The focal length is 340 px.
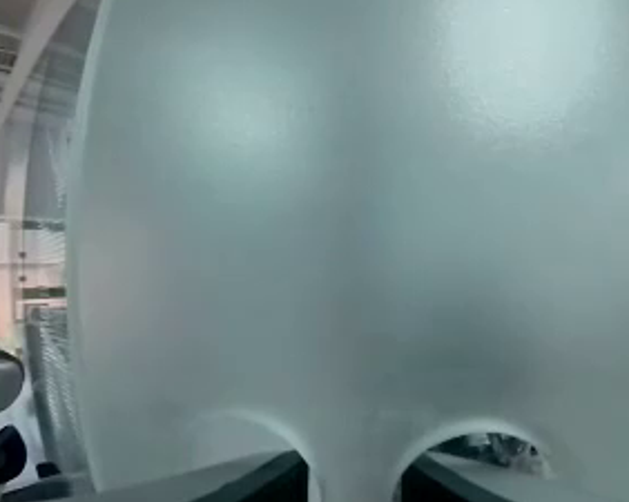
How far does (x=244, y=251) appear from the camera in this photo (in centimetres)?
12.7

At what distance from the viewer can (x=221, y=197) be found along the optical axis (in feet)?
0.43

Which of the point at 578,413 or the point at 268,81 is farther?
the point at 268,81

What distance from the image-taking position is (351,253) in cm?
12.0

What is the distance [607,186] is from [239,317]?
0.15 meters

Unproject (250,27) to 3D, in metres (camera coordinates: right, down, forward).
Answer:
(-0.029, -0.097, 0.135)

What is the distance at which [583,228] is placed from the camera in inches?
3.93

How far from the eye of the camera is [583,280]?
0.322ft

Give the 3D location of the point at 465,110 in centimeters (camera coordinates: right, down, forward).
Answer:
(5.5, -5.4, 11.6)

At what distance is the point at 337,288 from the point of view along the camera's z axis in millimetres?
120

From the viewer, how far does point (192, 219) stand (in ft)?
0.44

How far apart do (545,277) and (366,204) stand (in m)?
0.07

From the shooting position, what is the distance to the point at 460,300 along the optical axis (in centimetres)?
11.0

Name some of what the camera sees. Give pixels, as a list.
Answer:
- frosted glass door [540,132]

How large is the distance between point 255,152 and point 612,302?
0.15m

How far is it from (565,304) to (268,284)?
0.11 m
